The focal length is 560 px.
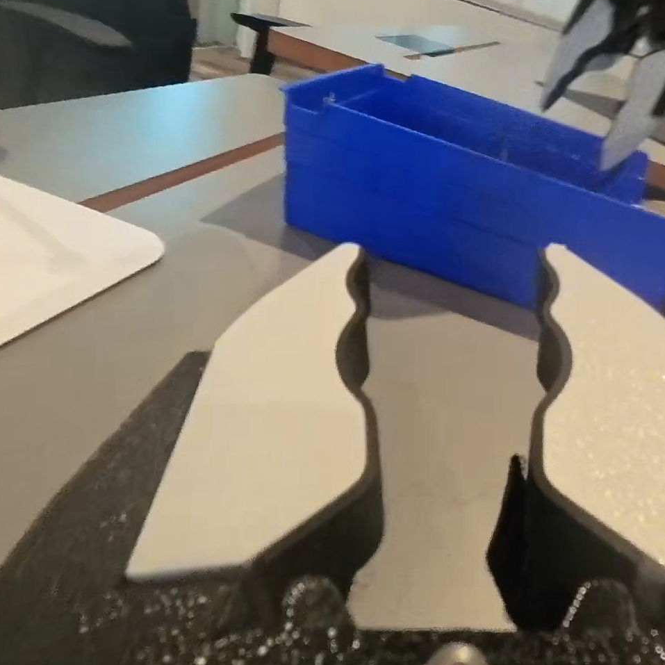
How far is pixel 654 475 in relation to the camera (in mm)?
67

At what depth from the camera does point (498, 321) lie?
37.8 centimetres

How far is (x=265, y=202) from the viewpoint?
471mm

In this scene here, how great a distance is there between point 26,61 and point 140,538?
98.8 cm

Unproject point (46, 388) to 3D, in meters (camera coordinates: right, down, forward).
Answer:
(-0.116, 0.022, 0.276)

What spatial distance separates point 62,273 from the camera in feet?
1.12

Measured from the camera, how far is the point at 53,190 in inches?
16.72

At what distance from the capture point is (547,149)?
505mm

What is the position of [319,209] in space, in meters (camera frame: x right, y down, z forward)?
(-0.004, -0.093, 0.421)

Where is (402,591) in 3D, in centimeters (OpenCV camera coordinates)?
(2.9, 9.5, 21.4)

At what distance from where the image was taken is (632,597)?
6.1 cm

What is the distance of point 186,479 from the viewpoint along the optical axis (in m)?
0.08

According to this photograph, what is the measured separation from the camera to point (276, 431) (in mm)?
83

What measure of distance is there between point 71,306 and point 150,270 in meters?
0.06
